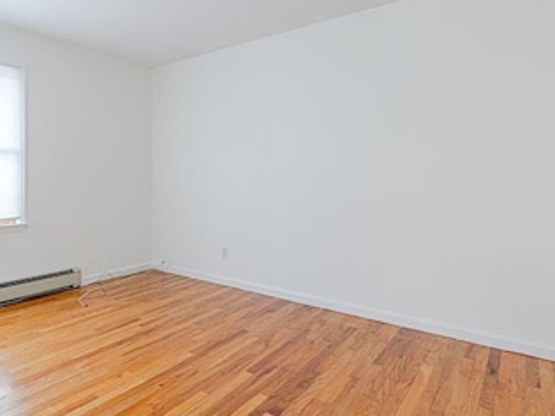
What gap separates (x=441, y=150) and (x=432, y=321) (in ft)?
4.39

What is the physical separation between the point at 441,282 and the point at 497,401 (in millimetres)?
1042

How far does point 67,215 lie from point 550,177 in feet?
13.4

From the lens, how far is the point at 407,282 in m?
3.63

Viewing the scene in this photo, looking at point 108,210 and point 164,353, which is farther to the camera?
point 108,210

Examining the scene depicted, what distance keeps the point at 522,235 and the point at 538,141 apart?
65cm

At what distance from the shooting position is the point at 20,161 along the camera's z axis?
10.9 feet

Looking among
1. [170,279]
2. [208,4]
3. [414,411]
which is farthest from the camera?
[170,279]

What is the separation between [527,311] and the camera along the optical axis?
10.7ft

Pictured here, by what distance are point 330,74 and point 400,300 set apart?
2.06m

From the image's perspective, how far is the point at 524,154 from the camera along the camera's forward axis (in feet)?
10.6

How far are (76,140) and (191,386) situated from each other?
9.65 ft

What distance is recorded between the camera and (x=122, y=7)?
9.83 ft

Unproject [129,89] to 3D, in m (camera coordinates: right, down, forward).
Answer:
(-1.88, -1.49, 4.48)

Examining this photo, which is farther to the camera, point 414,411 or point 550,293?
point 550,293

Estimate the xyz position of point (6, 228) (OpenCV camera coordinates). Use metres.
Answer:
(-2.60, 0.20, 3.19)

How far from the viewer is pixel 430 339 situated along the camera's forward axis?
341cm

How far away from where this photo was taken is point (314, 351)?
2.95 m

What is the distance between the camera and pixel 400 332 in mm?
3505

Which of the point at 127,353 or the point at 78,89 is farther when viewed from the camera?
the point at 78,89

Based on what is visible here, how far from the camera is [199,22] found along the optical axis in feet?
11.5

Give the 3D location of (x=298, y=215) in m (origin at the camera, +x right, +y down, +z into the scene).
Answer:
(0.12, 0.06, 4.05)

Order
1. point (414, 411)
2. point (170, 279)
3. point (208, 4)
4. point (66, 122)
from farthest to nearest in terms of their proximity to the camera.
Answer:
point (170, 279) > point (66, 122) > point (208, 4) > point (414, 411)
